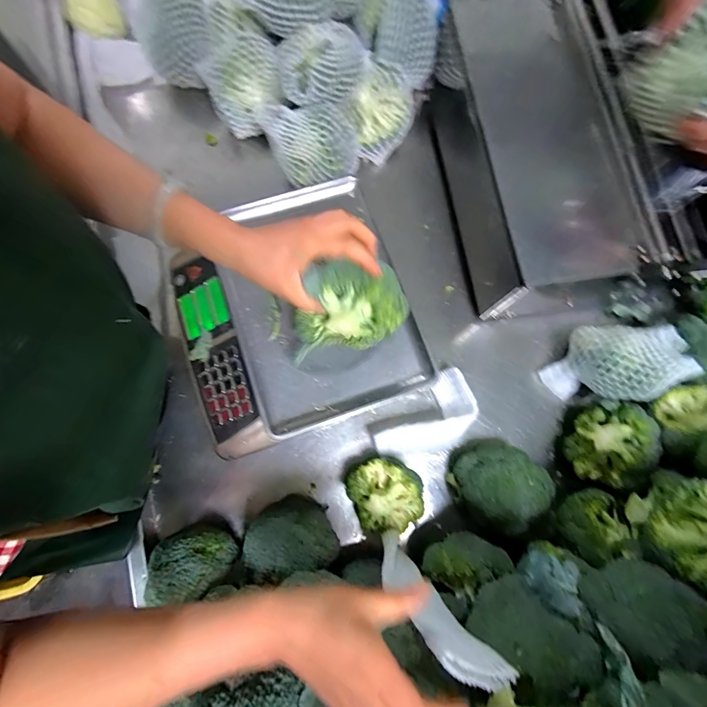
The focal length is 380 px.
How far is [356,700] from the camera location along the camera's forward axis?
274 mm

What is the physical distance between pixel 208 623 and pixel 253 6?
76.3cm

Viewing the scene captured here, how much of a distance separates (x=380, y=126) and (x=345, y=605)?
675 mm

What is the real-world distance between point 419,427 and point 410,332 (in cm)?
14.6

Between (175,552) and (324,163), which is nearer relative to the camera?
(175,552)

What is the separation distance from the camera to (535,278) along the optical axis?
49.5cm

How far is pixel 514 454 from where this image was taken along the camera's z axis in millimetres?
546

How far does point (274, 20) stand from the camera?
0.56 m

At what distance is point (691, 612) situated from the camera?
0.35 metres

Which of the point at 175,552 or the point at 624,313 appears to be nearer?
the point at 175,552

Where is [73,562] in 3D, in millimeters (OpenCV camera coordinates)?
(-321, 240, 434)

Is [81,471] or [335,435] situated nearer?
[81,471]

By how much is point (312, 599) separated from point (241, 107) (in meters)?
0.70

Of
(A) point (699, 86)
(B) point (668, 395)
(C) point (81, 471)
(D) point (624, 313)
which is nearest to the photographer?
(C) point (81, 471)

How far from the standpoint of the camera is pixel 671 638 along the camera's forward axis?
0.34 meters

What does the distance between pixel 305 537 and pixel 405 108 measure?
68.0 cm

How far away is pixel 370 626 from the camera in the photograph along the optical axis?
29.6 centimetres

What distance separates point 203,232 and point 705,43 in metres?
0.56

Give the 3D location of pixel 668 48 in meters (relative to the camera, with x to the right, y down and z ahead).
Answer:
(0.360, -0.348, 0.432)

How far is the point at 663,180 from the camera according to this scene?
0.52 metres

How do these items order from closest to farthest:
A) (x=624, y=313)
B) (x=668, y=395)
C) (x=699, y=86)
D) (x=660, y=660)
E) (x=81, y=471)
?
(x=81, y=471)
(x=660, y=660)
(x=699, y=86)
(x=668, y=395)
(x=624, y=313)

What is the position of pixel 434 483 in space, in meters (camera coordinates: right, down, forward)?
(0.128, 0.205, 0.595)

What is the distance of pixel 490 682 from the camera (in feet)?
1.05
